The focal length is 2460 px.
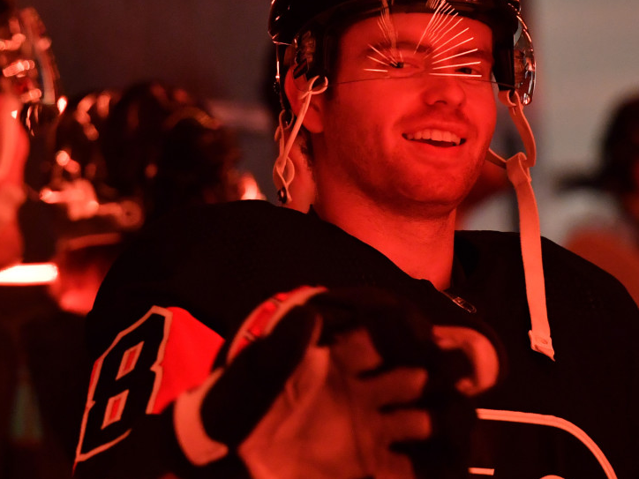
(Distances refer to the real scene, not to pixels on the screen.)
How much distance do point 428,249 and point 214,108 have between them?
2724 mm

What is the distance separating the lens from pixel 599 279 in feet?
11.5

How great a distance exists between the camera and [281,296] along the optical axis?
7.38ft

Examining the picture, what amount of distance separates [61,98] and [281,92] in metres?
0.68

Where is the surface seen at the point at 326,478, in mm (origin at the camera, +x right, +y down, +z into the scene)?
(6, 223, 2288)

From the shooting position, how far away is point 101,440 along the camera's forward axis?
8.49 ft

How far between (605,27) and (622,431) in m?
11.1

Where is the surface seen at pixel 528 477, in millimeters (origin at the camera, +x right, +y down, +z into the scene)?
(252, 288, 2969)

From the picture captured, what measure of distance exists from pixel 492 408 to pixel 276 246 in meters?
0.33

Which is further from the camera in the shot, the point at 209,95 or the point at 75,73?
the point at 209,95

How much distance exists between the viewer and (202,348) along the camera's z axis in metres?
2.72

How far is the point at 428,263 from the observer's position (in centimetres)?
332

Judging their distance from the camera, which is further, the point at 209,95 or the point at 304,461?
the point at 209,95

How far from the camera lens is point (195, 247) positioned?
292 cm

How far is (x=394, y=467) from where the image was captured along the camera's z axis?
228cm

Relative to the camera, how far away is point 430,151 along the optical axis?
3224 mm

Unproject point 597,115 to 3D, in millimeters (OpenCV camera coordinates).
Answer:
(1586, -709, 13973)

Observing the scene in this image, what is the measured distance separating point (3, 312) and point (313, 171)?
516 millimetres

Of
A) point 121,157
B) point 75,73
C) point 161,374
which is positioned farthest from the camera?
point 75,73

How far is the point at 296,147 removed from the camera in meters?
3.55

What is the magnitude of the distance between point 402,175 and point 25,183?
0.89m

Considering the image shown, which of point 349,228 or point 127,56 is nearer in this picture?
point 349,228

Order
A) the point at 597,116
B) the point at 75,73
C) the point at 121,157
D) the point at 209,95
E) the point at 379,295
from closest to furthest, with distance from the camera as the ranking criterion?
the point at 379,295, the point at 121,157, the point at 75,73, the point at 209,95, the point at 597,116
